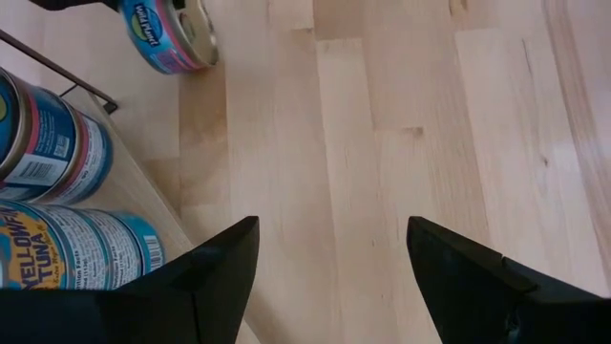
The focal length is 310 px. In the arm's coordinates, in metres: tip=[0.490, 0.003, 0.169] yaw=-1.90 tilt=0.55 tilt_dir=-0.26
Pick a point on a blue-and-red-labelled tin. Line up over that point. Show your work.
Blue-and-red-labelled tin: pixel (170, 32)
Where the gripper would land: (329, 234)
Gap right in the picture ≈ -0.117 m
Gap up in the picture ≈ 0.148 m
Picture right, in the arm's axes = (cos(yaw), sin(yaw)) = (cos(-1.90), sin(-1.90)) = (-0.323, -0.946)
Picture up, in the arm's axes = (-sin(yaw), cos(yaw)) = (0.946, -0.323)
Move = gap right × picture right + gap up × picture up = -0.117 × (-0.323, -0.946) + 0.148 × (0.946, -0.323) = (0.178, 0.063) m
Target = tip + move = (0.490, 0.003) + (0.178, 0.063) = (0.668, 0.066) m
Distance to move = √(0.178² + 0.063²) = 0.189 m
Lined up before the move (within 0.02 m)? 0.189 ≥ 0.02, so no
